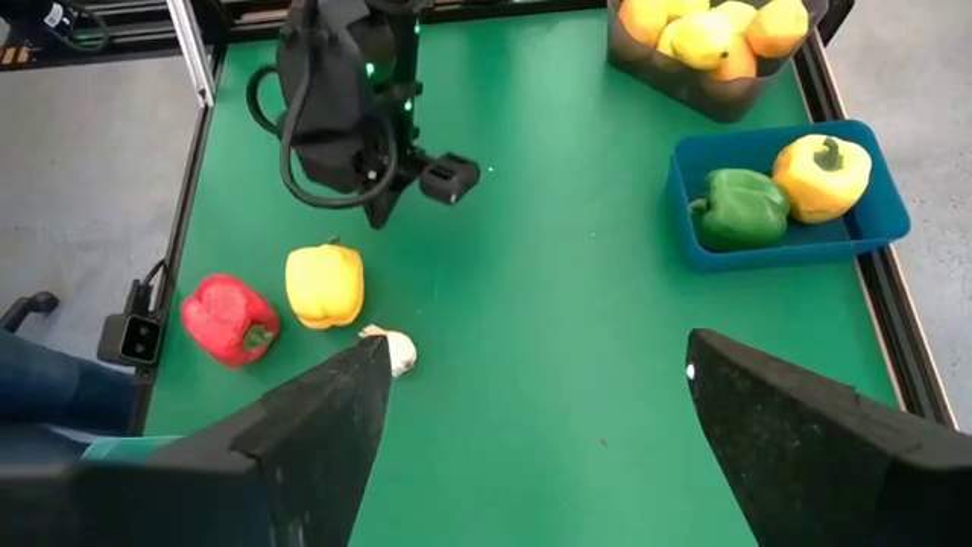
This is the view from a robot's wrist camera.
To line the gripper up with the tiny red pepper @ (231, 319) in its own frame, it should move 0.245 m left and 0.146 m down.
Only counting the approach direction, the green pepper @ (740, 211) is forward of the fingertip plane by 0.333 m.
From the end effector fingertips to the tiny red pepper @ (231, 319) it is 0.422 m.
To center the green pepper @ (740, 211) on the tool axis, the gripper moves 0.217 m right and 0.049 m down.
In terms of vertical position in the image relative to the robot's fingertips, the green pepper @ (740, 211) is further up.
